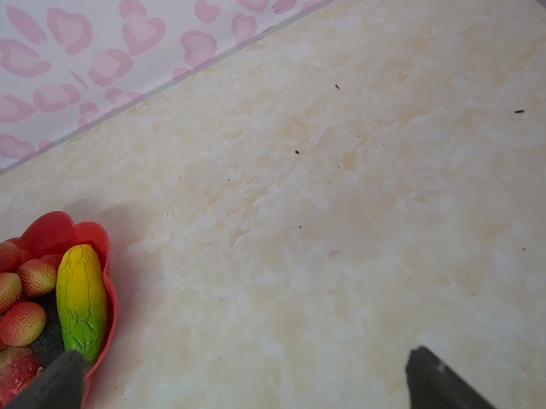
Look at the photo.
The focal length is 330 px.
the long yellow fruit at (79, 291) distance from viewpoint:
338 millimetres
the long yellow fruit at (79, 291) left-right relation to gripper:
Left
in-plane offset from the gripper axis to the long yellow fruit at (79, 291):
163 millimetres to the left and 162 millimetres down
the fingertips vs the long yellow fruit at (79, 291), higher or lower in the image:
Lower
